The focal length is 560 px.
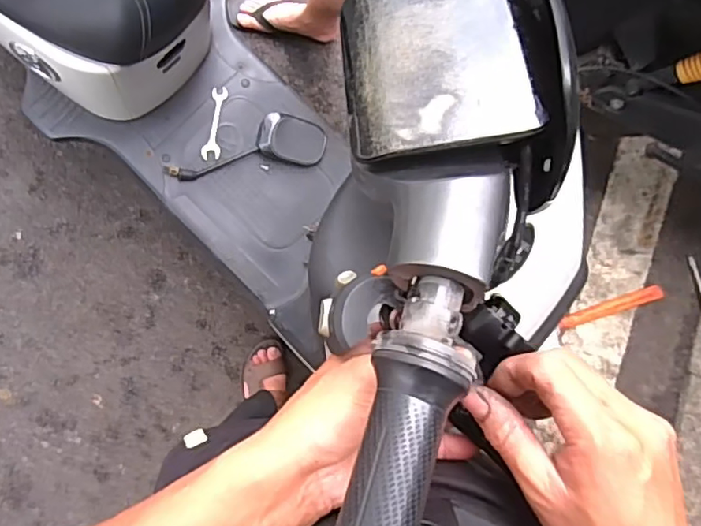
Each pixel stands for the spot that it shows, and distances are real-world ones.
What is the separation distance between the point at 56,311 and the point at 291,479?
3.573 ft

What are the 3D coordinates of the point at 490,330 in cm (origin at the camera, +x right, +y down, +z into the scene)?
(8.1, 3.9, 36.5)

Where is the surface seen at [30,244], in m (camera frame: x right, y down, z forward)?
(-0.730, -0.039, 1.189)

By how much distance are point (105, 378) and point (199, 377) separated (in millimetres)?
207

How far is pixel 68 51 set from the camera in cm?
68.9

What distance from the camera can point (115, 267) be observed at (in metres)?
1.24

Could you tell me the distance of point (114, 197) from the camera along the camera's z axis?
1235 mm

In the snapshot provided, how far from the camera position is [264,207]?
1014 mm

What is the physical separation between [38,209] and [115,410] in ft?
1.60

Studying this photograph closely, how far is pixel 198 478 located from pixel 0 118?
4.017 ft

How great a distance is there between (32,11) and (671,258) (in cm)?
147.0

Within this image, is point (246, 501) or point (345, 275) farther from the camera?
point (345, 275)

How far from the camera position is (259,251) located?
3.314ft

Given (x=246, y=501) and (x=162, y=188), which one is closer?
(x=246, y=501)

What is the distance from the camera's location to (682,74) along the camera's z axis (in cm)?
115.2

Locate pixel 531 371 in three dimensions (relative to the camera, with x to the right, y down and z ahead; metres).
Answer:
(0.093, 0.056, 0.326)

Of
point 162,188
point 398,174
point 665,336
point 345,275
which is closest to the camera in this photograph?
point 345,275

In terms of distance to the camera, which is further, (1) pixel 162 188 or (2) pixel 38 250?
(2) pixel 38 250

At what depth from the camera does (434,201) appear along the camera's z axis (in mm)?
316

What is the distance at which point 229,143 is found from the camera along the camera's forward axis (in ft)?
3.27

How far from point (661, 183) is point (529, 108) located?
1.29 meters

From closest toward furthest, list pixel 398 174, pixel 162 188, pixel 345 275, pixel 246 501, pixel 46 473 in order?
pixel 246 501 → pixel 345 275 → pixel 398 174 → pixel 162 188 → pixel 46 473

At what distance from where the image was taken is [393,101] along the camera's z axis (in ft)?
1.23
